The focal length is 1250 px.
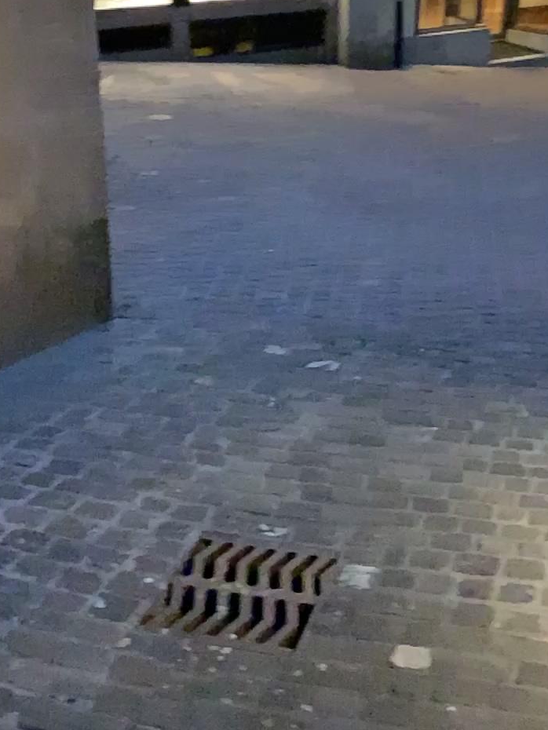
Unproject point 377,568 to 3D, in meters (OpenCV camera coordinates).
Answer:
(0.25, 0.49, 3.01)

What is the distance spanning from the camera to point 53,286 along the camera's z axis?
4.47 metres

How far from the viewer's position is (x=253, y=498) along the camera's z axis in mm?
3364

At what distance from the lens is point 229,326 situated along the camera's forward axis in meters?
4.80

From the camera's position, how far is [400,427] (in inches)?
152

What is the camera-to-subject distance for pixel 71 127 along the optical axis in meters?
4.41

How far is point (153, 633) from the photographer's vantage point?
271cm

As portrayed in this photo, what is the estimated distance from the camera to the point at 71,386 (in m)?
4.09

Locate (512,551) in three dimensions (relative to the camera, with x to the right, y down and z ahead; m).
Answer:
(0.59, 0.46, 3.07)

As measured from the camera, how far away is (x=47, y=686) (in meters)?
2.46

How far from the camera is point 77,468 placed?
346cm
